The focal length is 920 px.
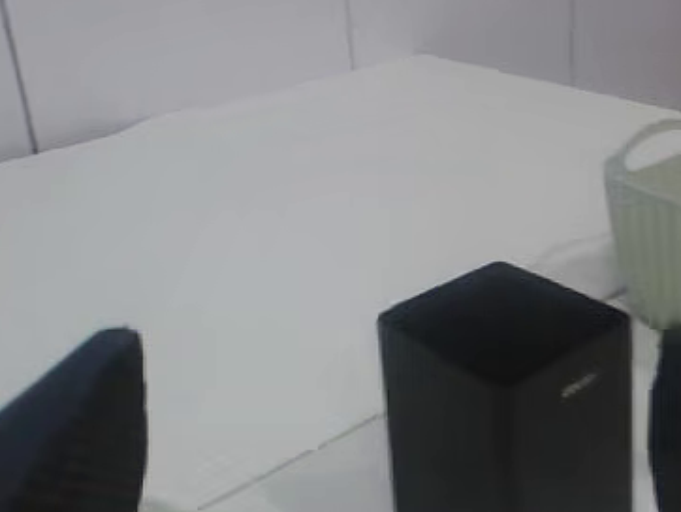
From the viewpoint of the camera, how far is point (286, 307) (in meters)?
0.60

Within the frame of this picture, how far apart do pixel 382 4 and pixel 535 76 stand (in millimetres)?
304

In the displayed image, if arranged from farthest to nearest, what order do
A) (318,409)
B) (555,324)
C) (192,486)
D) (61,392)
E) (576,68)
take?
(576,68)
(318,409)
(192,486)
(555,324)
(61,392)

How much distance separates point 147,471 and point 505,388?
0.21 meters

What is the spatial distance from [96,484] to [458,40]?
1.17 metres

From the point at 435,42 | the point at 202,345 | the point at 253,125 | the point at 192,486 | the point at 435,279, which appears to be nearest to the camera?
the point at 192,486

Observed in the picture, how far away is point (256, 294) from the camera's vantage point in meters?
0.62

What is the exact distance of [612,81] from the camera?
1415mm

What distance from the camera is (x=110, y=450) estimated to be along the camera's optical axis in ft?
0.36

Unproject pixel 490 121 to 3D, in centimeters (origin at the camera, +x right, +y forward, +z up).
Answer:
(15.0, 91.5, 13.4)

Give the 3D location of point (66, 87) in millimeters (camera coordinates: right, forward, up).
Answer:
(-278, 943, 172)

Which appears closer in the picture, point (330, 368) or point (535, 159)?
point (330, 368)

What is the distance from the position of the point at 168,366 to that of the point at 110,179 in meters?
0.34

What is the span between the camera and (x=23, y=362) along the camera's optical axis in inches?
22.54

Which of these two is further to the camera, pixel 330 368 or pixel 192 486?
pixel 330 368

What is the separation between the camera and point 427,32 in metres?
1.18

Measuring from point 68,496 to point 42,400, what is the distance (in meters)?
0.01

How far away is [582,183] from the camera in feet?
2.46

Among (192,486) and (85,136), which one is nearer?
(192,486)

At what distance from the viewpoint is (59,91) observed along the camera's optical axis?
941mm

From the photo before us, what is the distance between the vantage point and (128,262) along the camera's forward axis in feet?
2.26

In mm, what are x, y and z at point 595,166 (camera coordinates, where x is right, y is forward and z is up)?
(218, 782, 76)

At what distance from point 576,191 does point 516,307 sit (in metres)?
0.38
